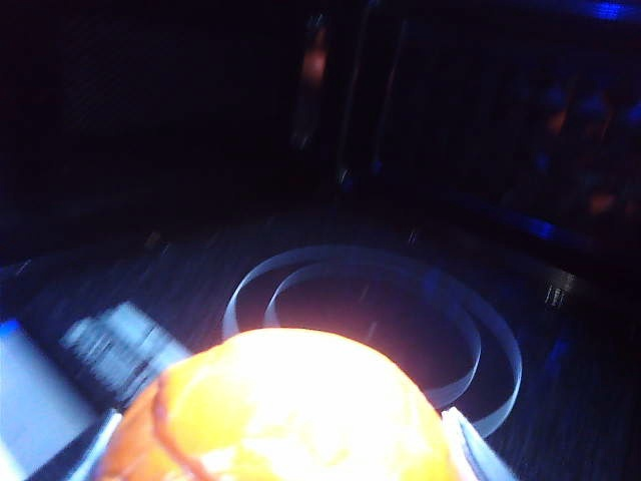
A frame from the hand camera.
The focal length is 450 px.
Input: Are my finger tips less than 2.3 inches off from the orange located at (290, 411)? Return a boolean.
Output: True
